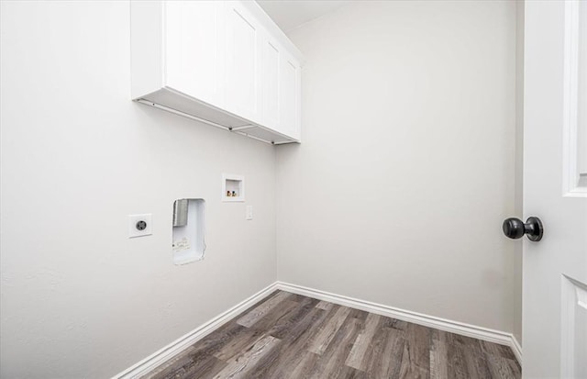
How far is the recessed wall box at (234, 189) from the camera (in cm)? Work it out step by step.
Edge pixels: (233, 174), (233, 201)
Actual span ~ 23.0 cm
Apparent span = 201 - 174 = 27 px
Focal length ~ 220 px
Depth = focal length * actual span / apparent span = 220 * 23.0 / 27 = 187.4 cm
